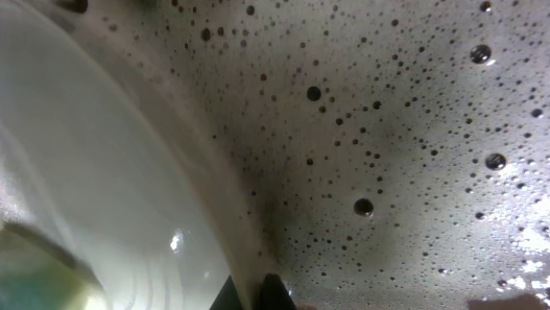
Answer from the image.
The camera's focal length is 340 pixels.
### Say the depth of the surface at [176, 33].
The depth is 8.1 cm.

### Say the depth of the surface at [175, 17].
The depth is 8.0 cm.

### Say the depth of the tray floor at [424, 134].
The depth is 6.8 cm.

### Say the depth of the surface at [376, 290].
The depth is 8.3 cm.

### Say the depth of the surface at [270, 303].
The depth is 7.2 cm.

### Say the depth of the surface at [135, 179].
The depth is 10.0 cm.

